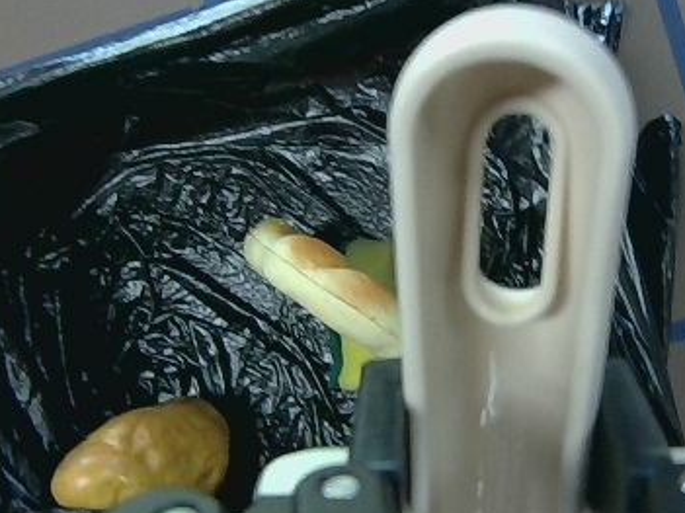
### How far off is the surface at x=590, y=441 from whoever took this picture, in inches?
It's roughly 5.4 in from the lens.

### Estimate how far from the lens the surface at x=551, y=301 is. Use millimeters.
That's 126 mm.

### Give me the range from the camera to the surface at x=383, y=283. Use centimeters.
43.1 cm.

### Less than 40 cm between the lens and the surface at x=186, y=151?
No

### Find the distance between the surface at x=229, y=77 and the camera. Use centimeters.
Close to 44.2 cm.

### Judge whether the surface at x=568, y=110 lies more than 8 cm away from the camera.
Yes

